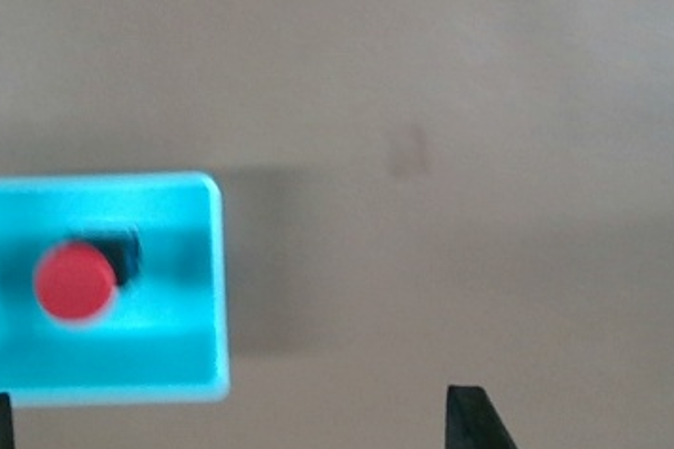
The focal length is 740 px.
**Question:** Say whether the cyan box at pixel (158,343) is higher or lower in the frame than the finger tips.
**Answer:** higher

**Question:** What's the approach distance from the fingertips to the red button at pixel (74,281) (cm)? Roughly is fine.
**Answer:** 18 cm

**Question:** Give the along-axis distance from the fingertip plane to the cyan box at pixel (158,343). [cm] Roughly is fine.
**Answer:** 24 cm

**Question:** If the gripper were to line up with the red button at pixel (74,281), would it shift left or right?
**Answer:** left

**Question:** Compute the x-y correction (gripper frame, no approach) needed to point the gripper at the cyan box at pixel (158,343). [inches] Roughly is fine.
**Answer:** 2 in to the left, 3 in down

